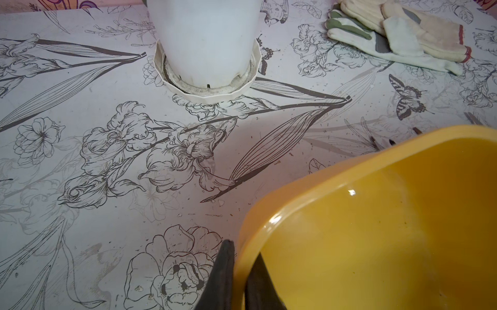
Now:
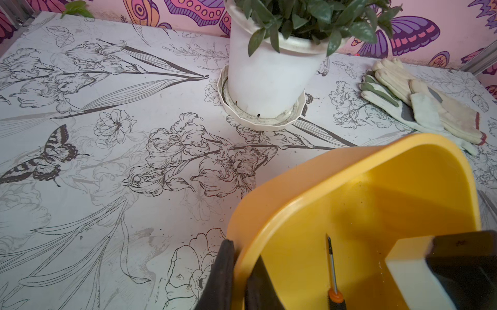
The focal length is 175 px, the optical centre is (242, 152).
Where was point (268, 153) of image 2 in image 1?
[226, 127]
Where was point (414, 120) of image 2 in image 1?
[390, 50]
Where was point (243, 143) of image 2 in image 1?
[196, 122]
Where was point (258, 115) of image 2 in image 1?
[208, 85]
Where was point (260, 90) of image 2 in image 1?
[195, 53]
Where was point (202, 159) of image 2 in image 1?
[149, 151]
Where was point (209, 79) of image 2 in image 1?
[147, 56]
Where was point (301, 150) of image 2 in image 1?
[264, 115]
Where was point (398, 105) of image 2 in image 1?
[371, 37]
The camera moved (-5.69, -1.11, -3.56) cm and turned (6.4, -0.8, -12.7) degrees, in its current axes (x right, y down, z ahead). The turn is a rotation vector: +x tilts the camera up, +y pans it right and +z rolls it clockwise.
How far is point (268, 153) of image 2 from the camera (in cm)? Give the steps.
Match in image 1: (226, 127)
Lens distortion: small
Without the rotation = (226, 127) rotated by (-6.4, 0.8, 12.7) degrees = (232, 144)
Shift in x = 232 - 268 = -36 px
Pixels from centre = 232 - 242 = -10 px
Depth = (focal length * move right - pixels from centre * move ahead) / shift = (175 * (-5.69) - (-10) * (-3.56)) / (-36) = (-995.75 - 35.6) / (-36) = -1031.35 / (-36) = 28.6 cm
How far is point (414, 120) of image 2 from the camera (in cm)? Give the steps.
Match in image 1: (390, 50)
Lens distortion: small, but non-square pixels can throw off triangulation
Estimated depth: about 36.9 cm
